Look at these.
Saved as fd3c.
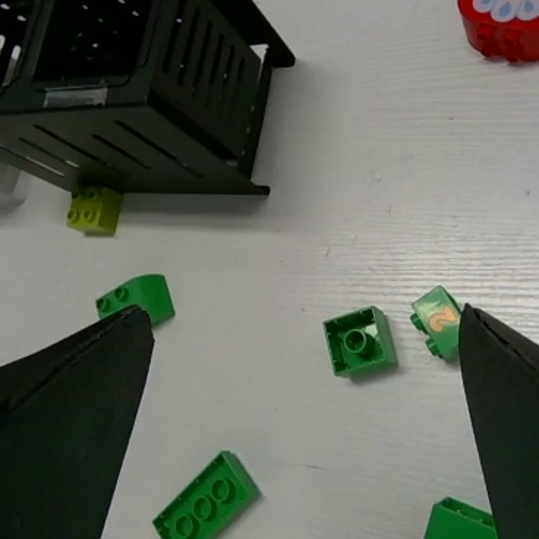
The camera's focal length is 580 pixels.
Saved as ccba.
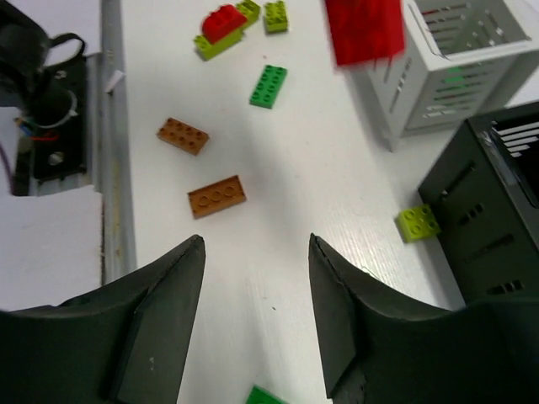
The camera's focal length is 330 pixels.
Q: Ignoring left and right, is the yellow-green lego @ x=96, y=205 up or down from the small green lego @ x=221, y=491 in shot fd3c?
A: up
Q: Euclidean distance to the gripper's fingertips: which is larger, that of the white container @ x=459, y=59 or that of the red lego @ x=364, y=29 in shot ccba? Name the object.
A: white container
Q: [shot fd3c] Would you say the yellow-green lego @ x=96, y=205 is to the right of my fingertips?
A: no
